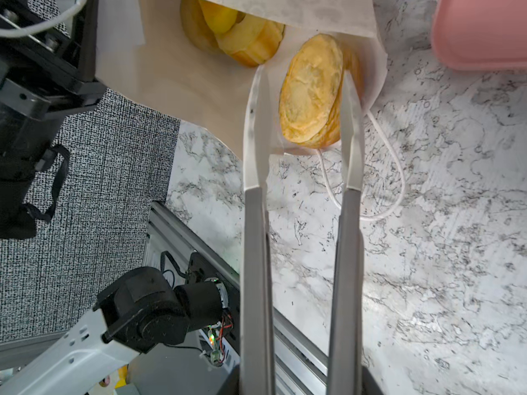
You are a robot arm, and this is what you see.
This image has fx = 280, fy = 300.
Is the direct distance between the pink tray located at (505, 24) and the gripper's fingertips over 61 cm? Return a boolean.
false

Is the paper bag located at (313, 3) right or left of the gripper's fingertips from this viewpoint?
right

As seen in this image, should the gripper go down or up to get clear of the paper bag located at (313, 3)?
down

